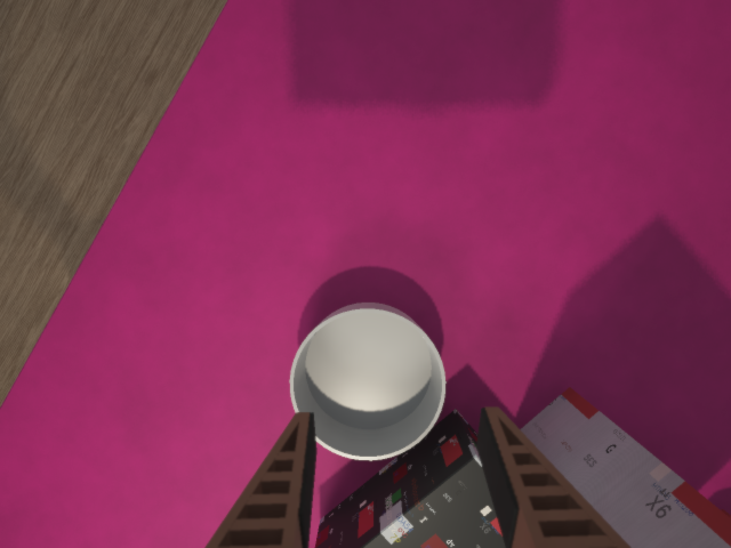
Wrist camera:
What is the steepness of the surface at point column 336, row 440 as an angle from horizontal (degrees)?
87°

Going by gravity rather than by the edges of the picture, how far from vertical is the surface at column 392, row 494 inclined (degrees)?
0°

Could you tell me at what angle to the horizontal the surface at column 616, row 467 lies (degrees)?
90°

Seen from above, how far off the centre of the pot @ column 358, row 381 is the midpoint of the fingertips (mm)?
50 mm

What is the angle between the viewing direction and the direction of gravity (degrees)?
6°

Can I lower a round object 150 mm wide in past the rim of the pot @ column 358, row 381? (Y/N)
N

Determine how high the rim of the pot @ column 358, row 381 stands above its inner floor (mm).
40 mm

